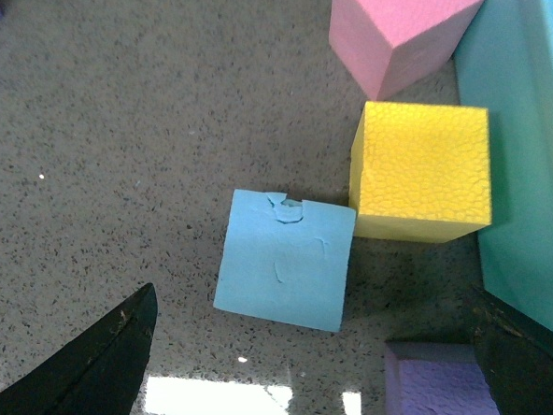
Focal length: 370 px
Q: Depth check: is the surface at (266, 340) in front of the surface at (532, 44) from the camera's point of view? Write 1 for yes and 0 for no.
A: 0
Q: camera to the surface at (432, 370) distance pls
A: 15.3 cm
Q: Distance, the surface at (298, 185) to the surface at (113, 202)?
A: 12.4 cm
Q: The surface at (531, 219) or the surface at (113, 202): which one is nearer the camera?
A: the surface at (531, 219)
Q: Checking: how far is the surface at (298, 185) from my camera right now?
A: 23.8 cm
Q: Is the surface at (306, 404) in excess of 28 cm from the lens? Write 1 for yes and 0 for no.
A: 0
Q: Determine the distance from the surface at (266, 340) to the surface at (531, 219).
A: 14.9 cm
